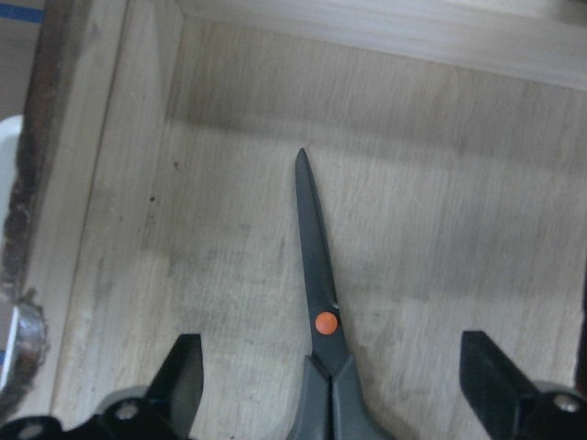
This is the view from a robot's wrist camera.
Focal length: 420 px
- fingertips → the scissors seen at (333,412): 33 mm
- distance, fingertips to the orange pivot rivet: 27 mm
